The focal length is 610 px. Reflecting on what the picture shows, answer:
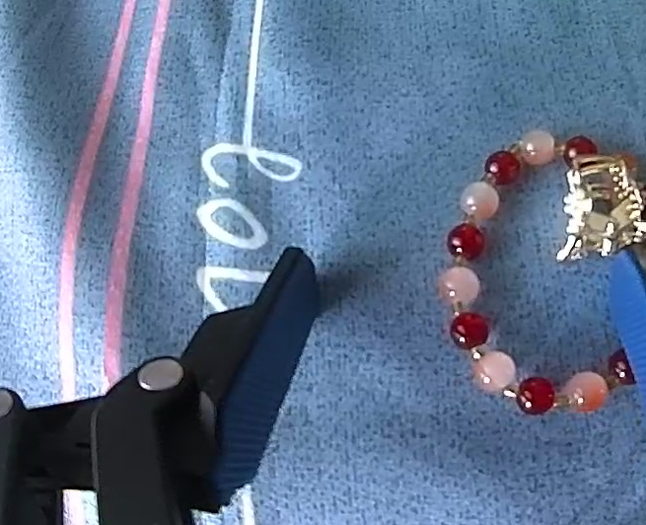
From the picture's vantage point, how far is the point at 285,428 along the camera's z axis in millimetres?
128

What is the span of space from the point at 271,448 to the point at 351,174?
65mm

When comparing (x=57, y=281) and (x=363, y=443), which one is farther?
(x=57, y=281)

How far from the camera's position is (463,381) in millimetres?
123

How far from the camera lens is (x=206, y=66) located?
0.522ft

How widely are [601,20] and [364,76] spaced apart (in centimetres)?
6.5

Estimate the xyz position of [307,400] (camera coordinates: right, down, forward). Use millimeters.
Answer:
(-4, 30, 128)

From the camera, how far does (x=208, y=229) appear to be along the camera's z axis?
14.4 cm

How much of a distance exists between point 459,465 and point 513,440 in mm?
12

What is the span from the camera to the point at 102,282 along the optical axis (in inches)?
5.68

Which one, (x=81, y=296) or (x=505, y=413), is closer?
(x=505, y=413)

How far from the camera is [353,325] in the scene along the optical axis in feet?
0.429

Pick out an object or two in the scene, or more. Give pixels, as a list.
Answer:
- red-and-pink bead bracelet [545,277]

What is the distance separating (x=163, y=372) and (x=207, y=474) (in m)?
0.017

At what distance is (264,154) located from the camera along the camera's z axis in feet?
0.480

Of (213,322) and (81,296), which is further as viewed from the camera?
(81,296)

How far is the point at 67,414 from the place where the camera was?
0.086 metres

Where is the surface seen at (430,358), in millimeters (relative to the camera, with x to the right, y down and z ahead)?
(22, 21, 126)
